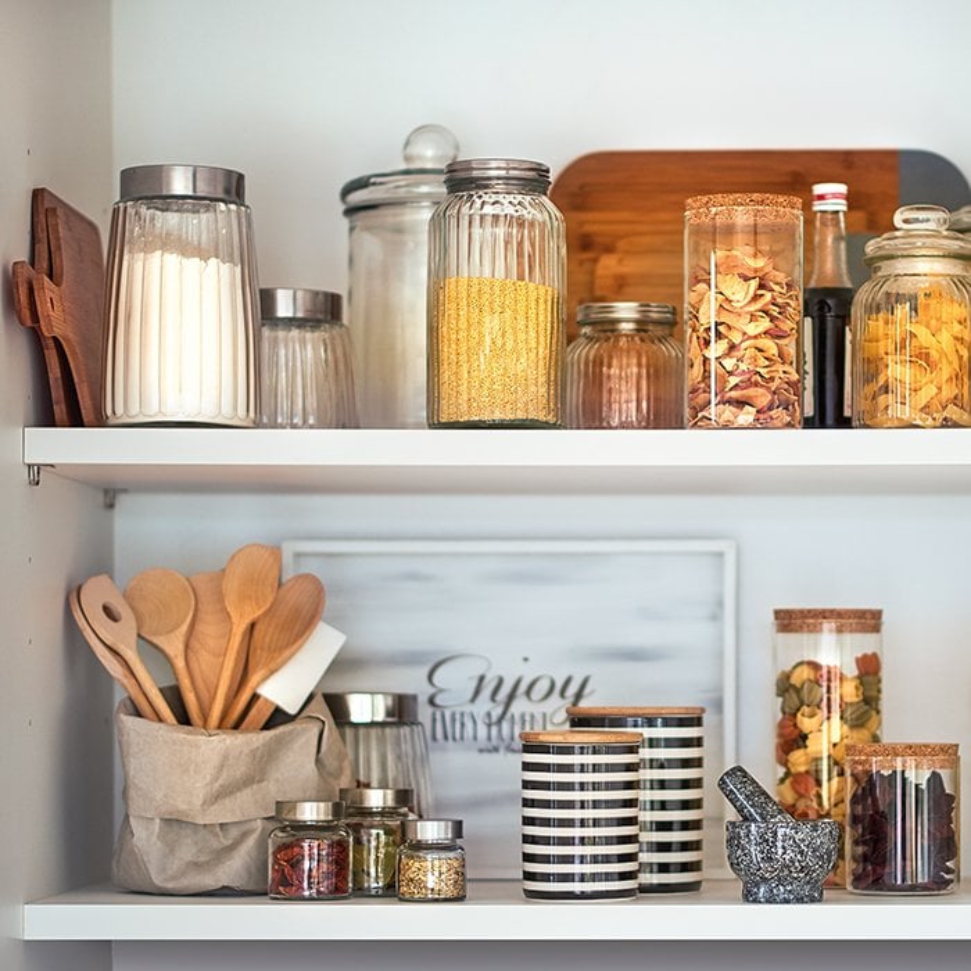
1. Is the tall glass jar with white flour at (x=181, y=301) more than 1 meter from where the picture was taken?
Yes
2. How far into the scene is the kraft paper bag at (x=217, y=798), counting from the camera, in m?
2.42 meters
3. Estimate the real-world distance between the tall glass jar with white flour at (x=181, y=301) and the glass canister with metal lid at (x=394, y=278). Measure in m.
0.29 meters
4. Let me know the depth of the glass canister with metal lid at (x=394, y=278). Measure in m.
2.62 meters
